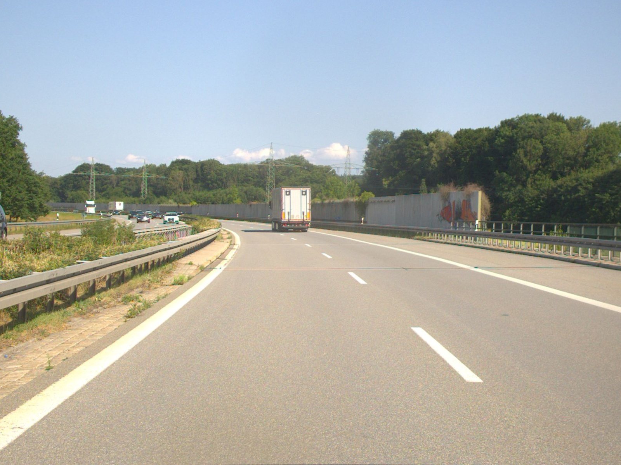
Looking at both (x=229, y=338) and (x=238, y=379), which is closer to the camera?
(x=238, y=379)

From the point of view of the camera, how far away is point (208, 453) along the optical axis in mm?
8575

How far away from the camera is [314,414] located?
1020 centimetres

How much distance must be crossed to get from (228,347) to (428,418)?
5.54 metres

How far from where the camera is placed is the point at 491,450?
8693mm

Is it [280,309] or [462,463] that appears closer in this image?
[462,463]

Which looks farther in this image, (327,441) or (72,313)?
(72,313)

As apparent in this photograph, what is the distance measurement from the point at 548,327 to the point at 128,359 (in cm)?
665

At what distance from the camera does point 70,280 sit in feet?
58.4

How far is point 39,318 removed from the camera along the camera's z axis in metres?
17.5

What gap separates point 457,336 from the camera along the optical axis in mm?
16804

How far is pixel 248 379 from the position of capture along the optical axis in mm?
12353

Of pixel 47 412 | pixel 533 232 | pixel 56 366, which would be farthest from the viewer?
pixel 533 232

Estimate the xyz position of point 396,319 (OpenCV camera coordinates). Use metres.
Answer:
(1.26, 1.27, 19.41)

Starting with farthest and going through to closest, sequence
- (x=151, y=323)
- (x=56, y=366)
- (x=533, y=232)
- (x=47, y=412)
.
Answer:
(x=533, y=232)
(x=151, y=323)
(x=56, y=366)
(x=47, y=412)

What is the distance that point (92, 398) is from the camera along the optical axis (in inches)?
438

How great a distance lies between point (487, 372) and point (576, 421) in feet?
9.90

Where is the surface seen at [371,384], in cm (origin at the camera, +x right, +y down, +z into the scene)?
(55, 137, 1202)

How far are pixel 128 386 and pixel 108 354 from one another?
2.65 m

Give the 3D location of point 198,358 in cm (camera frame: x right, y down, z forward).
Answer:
(-119, 133, 1414)

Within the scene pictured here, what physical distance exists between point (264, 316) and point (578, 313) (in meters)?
5.01

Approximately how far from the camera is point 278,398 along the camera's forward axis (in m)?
11.1

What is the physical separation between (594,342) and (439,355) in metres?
2.57
